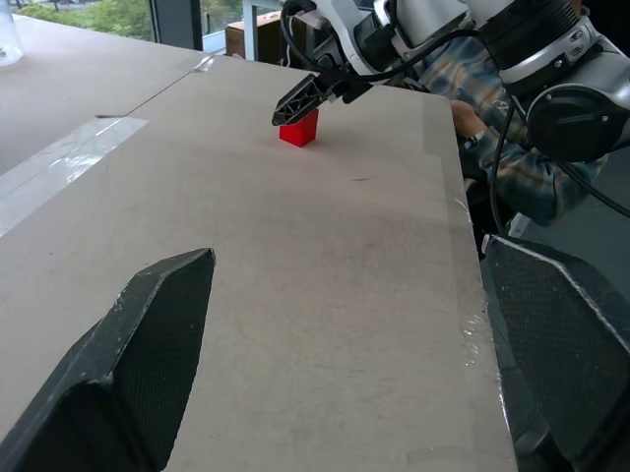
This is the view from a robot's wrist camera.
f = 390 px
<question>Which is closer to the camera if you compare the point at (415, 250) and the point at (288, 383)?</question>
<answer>The point at (288, 383)</answer>
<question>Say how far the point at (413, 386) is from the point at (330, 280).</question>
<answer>Around 90 millimetres</answer>
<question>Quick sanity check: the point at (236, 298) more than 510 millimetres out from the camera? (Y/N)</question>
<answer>N</answer>
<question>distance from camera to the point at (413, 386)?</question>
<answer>Around 218 millimetres</answer>
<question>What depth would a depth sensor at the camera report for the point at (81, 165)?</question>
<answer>Around 354 millimetres</answer>
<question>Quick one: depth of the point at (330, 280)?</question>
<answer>Around 275 millimetres</answer>
